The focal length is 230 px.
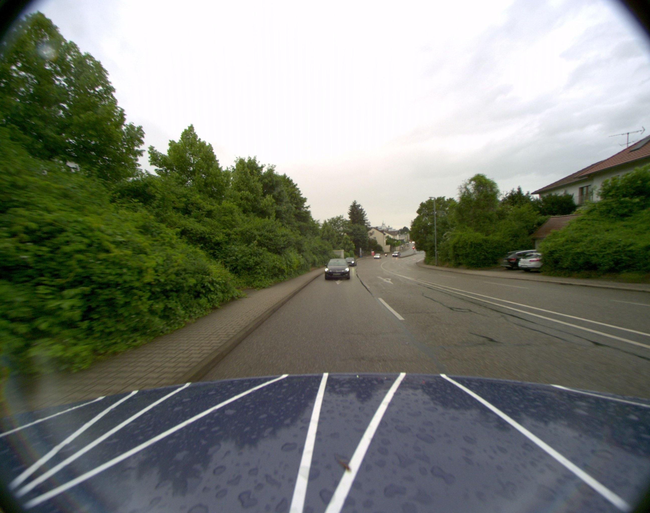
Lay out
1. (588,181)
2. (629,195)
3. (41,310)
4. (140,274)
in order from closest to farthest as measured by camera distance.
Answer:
(41,310), (140,274), (629,195), (588,181)

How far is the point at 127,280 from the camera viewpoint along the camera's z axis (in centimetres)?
389

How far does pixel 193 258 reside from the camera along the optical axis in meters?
5.92

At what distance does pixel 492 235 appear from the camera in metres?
23.4

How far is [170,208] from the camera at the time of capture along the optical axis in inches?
481

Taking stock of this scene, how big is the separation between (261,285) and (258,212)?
1429cm

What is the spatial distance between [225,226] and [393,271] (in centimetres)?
1857

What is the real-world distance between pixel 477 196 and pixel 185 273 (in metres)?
29.7

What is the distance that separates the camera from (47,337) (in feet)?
9.42

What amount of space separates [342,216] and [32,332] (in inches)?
3058

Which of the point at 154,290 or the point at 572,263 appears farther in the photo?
the point at 572,263

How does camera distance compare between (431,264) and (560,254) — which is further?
(431,264)

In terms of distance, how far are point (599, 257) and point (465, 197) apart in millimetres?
17385

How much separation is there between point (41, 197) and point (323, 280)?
1325 centimetres

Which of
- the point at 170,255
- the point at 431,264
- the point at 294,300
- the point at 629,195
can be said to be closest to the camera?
the point at 170,255

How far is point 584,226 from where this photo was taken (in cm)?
1349

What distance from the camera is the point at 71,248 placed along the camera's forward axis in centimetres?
340

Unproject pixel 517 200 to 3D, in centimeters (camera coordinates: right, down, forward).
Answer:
(2661, -816, 3168)

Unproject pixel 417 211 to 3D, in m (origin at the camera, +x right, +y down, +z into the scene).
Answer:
(20.01, -10.40, 50.22)

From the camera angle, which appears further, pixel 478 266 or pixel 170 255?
pixel 478 266

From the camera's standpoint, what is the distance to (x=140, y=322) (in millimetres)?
3874

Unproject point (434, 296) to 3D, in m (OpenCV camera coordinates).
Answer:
(4.55, 1.57, 9.56)

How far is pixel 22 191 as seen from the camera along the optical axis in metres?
3.58
